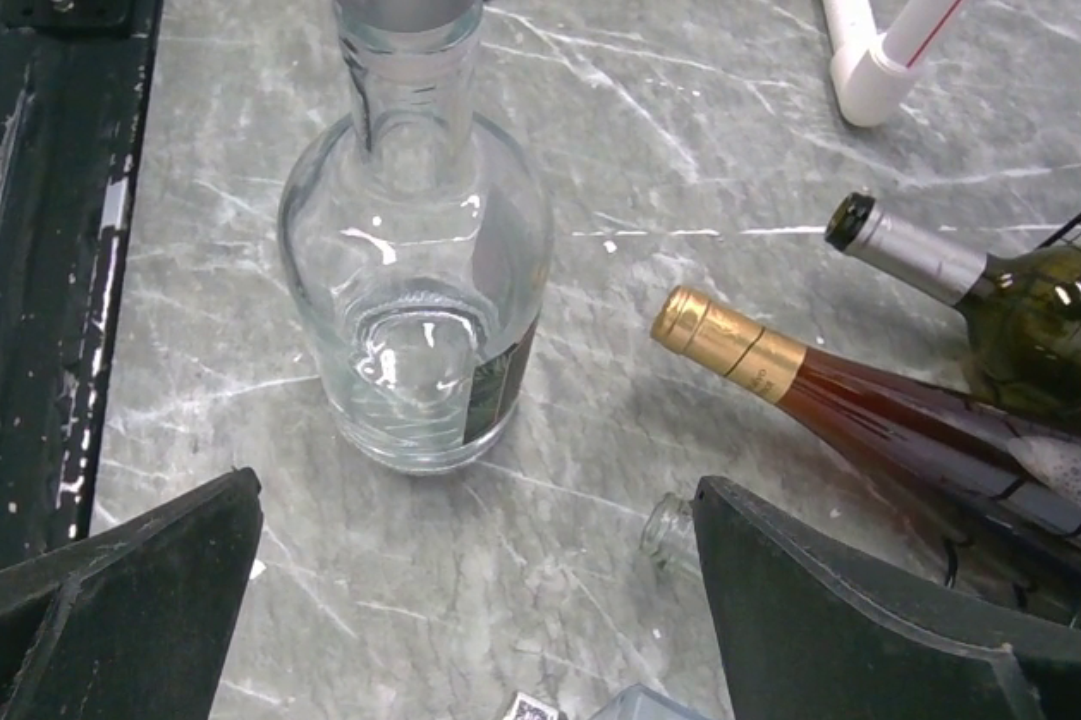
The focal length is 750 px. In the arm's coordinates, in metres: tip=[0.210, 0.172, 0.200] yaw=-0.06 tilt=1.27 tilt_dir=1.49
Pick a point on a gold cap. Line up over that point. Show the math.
Gold cap: pixel (714, 335)
Where the gripper would land: (455, 614)
Offset right in the picture: about 0.107 m
Offset up in the picture: about 0.111 m
Picture right, in the arm's axes = (cos(yaw), sin(yaw)) = (cos(-0.06), sin(-0.06)) = (0.998, -0.060)
Picture up, in the arm's axes = (-sin(yaw), cos(yaw)) = (0.060, 0.998)
Move = offset right * picture right + offset up * picture up = 0.107 * (0.998, -0.060) + 0.111 * (0.060, 0.998) = (0.113, 0.104) m
New position = tip + move = (0.210, 0.172) + (0.113, 0.104) = (0.323, 0.276) m
Distance to move = sqrt(0.113^2 + 0.104^2) = 0.154 m
Lined up to begin with (within 0.02 m)? 0.154 >= 0.02, so no
